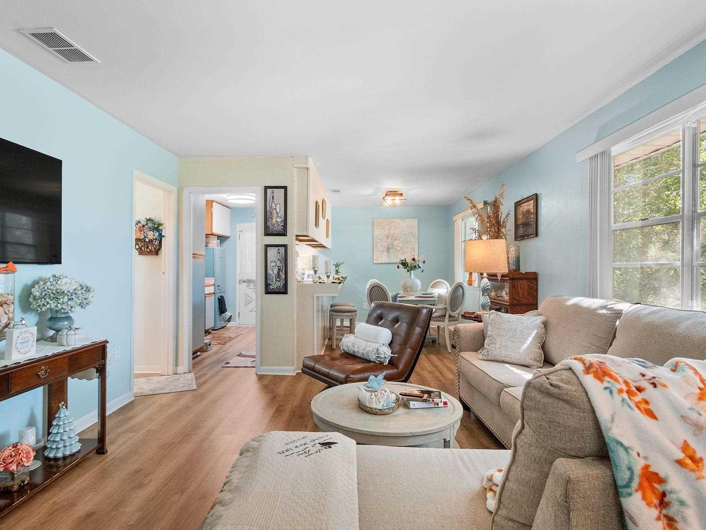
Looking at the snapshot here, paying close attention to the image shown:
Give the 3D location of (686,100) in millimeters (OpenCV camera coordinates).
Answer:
(1966, -968, 2349)

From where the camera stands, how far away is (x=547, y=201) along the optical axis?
4.06 metres

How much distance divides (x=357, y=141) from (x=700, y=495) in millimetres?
3747

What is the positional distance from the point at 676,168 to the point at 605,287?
3.37 ft

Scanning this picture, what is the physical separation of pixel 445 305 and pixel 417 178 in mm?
1907

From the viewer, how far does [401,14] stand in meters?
2.02

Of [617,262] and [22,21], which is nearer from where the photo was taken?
[22,21]

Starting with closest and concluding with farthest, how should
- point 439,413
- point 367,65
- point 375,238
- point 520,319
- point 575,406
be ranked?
point 575,406 → point 439,413 → point 367,65 → point 520,319 → point 375,238

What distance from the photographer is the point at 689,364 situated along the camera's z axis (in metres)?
0.80

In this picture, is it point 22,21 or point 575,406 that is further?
point 22,21

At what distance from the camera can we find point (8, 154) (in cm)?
225

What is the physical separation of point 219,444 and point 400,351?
4.94 ft

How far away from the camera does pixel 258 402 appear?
344cm

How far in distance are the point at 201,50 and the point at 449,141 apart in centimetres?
254

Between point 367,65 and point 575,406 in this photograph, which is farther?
point 367,65

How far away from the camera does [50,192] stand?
2.55m

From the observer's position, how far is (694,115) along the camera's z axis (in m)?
2.42

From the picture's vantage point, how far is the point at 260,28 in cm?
212

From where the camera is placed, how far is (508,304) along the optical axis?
4113 millimetres

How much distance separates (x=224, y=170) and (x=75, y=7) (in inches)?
100

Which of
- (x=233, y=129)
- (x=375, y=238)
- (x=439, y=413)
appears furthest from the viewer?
(x=375, y=238)

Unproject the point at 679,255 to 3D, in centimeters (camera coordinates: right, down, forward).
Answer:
(211, -6, 255)

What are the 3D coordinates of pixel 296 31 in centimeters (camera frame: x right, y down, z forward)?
(-32, -129, 214)
